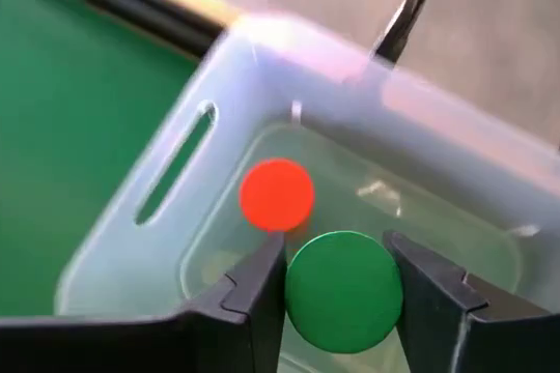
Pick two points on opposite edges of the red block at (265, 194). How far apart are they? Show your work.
Actual span ≈ 3.0 cm
Edge pixels: (239, 194), (314, 194)
Span in the image = 314 − 239 = 75 px
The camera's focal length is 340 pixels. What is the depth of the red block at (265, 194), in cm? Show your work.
Depth = focal length × actual span ÷ span in the image = 340 × 3.0 ÷ 75 = 13.6 cm
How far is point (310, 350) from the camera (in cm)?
18.1
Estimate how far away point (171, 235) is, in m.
0.166
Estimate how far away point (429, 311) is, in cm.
7.3
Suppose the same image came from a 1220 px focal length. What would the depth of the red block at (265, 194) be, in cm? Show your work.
Depth = focal length × actual span ÷ span in the image = 1220 × 3.0 ÷ 75 = 48.8 cm
